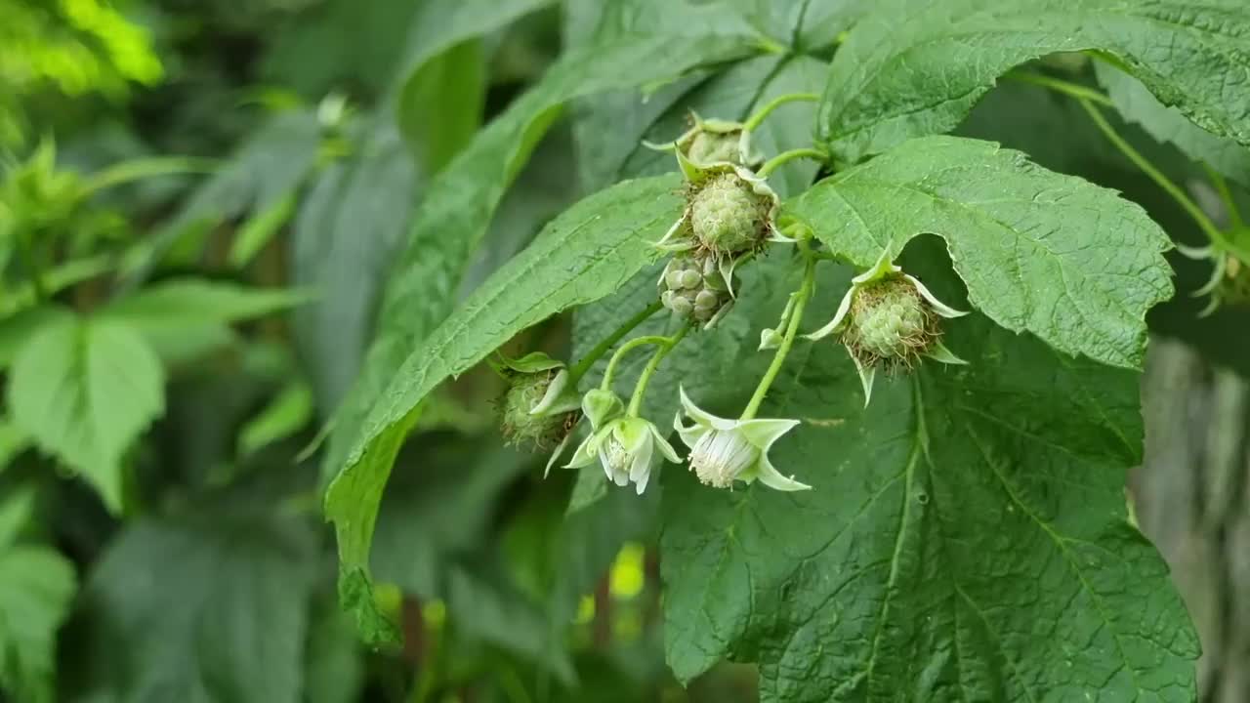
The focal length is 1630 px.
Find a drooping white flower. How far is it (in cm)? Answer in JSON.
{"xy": [732, 448], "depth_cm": 21.0}
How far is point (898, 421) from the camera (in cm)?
23.4
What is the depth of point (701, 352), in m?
0.240
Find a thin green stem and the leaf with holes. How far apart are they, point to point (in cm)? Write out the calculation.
Thin green stem: at (784, 341), depth ≈ 20.9 cm
Leaf with holes: at (1005, 238), depth ≈ 19.3 cm
Gap across the image ≈ 2.7 cm
Depth gap = 20.9 - 19.3 = 1.6 cm
Distance = sqrt(gap across the image^2 + depth gap^2) = sqrt(2.7^2 + 1.6^2) = 3.1 cm
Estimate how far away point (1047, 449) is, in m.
0.233
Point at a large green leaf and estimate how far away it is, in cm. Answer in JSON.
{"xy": [486, 325], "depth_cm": 20.9}
